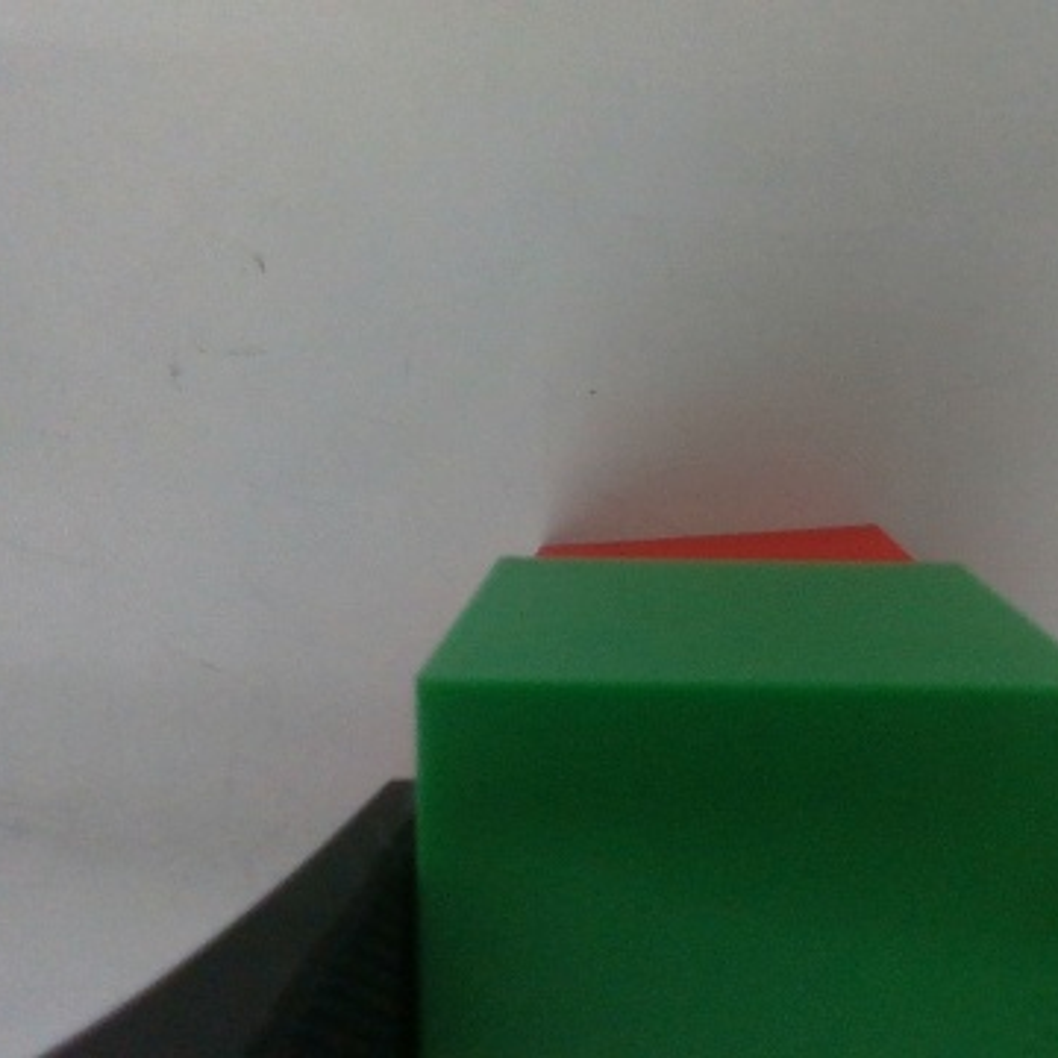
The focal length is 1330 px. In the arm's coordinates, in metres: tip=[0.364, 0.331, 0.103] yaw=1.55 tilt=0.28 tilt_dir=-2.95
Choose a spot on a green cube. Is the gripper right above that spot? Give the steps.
Green cube: at (762, 759)
Going straight down, the gripper lands at: (741, 880)
Gap right in the picture: about 0.002 m
Gap up in the picture: about 0.014 m
Picture right, in the arm's axes = (cos(yaw), sin(yaw)) = (cos(1.55), sin(1.55)) = (0.021, 1.000)
Picture up, in the arm's axes = (-sin(yaw), cos(yaw)) = (-1.000, 0.021)
Move = gap right * picture right + gap up * picture up = 0.002 * (0.021, 1.000) + 0.014 * (-1.000, 0.021) = (-0.014, 0.002) m
Goal = tip + move = (0.364, 0.331) + (-0.014, 0.002) = (0.350, 0.333) m
Distance to move = sqrt((-0.014)^2 + 0.002^2) = 0.014 m
Lined up (within 0.02 m)? 0.014 < 0.02, so yes
